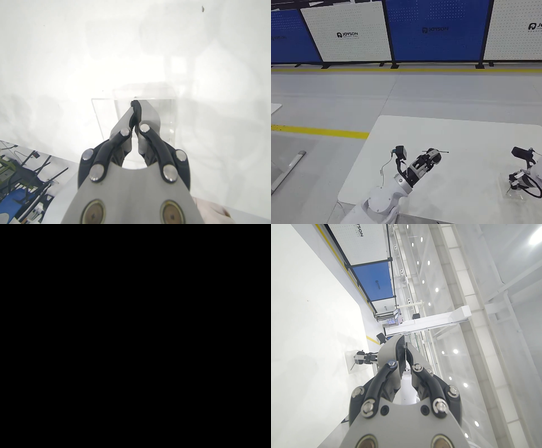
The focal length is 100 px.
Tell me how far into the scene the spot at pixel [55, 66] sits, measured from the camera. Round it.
6 inches.

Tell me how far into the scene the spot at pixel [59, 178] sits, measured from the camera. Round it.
89 inches.

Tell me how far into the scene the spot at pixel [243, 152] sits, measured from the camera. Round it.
5 inches.

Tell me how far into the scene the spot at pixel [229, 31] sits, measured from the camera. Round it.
3 inches.

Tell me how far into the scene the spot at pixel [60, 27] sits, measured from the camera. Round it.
5 inches.

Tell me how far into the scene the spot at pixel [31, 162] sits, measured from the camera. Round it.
91 inches.

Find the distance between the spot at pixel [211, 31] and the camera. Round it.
About 3 inches from the camera.

